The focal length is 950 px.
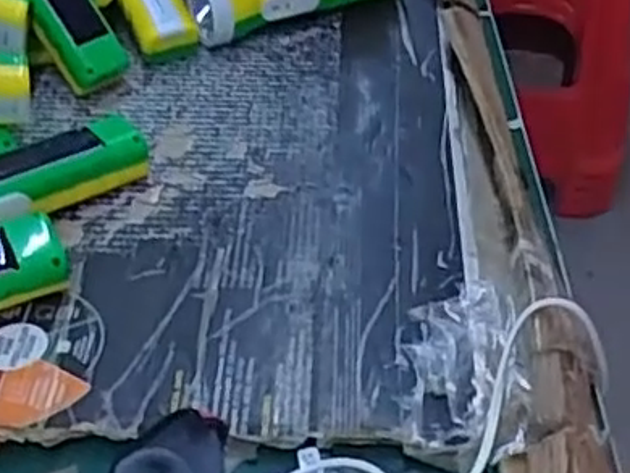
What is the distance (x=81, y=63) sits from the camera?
635 millimetres

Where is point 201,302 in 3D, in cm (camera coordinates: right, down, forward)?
(-6.1, 3.6, 51.3)

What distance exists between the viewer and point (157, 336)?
49.6cm

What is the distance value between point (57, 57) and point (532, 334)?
376 mm

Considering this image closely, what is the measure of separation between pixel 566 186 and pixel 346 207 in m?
1.197

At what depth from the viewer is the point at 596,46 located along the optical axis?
1535 mm

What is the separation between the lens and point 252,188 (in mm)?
588

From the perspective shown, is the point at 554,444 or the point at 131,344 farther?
the point at 131,344

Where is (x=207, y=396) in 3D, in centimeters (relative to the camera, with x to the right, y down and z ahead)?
(-5.3, 7.9, 46.6)

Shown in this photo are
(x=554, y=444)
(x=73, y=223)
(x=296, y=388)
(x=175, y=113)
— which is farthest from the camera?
(x=175, y=113)

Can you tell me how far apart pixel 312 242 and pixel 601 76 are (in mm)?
1153

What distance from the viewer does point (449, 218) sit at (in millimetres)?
549

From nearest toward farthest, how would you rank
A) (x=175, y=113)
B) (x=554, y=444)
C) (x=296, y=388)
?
1. (x=554, y=444)
2. (x=296, y=388)
3. (x=175, y=113)

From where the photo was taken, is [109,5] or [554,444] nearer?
[554,444]

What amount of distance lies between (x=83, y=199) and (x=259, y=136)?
0.407 feet

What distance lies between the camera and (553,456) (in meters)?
0.418

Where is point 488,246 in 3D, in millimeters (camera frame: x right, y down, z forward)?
(102, 6, 549)

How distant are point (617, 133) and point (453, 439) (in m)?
1.286

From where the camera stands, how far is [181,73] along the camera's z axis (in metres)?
0.681

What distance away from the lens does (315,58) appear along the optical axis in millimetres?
693

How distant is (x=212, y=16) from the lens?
688 mm

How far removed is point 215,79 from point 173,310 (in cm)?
21.9

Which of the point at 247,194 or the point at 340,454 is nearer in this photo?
the point at 340,454
